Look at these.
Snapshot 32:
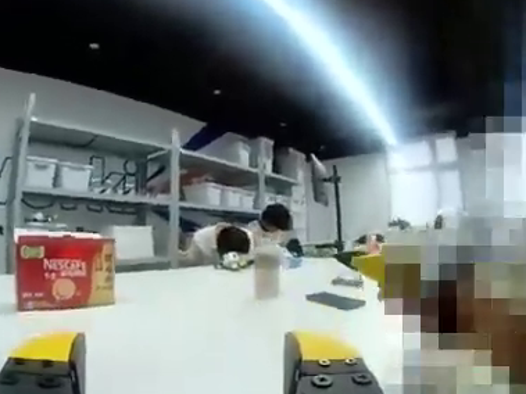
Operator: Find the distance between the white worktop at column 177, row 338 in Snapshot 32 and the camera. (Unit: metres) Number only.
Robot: 0.44
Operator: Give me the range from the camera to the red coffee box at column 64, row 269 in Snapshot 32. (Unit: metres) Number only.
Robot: 0.51
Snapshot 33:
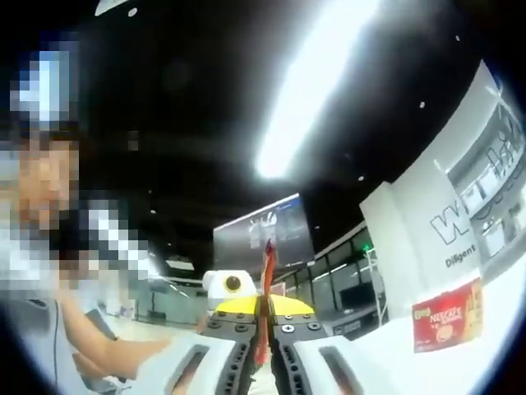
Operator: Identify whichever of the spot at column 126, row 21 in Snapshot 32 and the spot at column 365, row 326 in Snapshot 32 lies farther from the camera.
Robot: spot at column 126, row 21 in Snapshot 32
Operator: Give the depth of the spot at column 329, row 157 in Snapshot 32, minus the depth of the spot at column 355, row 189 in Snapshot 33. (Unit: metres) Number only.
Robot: 3.40
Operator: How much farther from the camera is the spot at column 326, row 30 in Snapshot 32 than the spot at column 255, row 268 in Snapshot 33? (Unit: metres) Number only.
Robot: 1.57
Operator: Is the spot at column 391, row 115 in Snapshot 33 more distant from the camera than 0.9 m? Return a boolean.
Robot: true
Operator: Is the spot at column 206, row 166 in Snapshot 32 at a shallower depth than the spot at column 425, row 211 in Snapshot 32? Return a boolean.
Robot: true
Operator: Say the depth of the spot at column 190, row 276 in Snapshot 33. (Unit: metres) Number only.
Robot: 5.08
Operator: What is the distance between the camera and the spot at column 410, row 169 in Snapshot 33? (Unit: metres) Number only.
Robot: 1.98
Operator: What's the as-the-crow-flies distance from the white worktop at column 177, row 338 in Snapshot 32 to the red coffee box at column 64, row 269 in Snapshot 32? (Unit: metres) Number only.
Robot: 0.30
